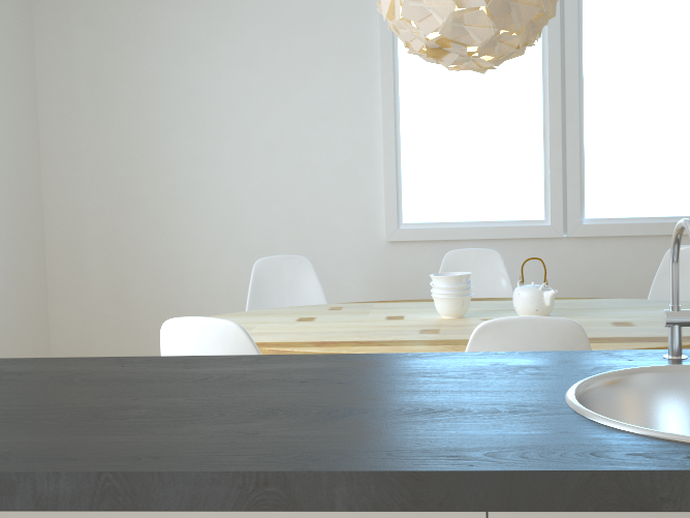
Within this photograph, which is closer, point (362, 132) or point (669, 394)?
point (669, 394)

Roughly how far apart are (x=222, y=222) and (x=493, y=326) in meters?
3.01

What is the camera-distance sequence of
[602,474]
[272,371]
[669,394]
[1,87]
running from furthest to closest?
[1,87], [272,371], [669,394], [602,474]

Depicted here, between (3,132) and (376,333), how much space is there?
2587 mm

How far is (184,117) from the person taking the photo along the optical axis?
16.2 feet

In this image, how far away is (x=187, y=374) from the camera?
1.38 m

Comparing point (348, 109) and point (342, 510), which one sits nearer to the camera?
point (342, 510)

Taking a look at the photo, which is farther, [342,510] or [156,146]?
[156,146]

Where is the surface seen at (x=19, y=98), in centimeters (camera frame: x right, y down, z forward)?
(-170, -84, 480)

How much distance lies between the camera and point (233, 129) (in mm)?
4912

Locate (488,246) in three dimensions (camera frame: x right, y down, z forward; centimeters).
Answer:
(76, -7, 482)

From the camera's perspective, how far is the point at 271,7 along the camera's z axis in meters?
4.83

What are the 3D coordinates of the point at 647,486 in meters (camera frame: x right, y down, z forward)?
(0.29, 0.22, 0.87)

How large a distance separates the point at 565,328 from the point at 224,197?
308cm

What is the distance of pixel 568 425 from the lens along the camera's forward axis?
1.03 meters

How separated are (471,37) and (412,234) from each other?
202cm

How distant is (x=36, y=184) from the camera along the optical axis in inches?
196

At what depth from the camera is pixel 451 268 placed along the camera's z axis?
417 centimetres

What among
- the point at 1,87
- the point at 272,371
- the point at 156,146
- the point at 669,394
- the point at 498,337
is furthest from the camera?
the point at 156,146

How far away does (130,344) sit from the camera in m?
5.08

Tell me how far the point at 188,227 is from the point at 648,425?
155 inches

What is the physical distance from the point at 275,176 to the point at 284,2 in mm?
918

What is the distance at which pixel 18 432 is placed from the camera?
109 centimetres
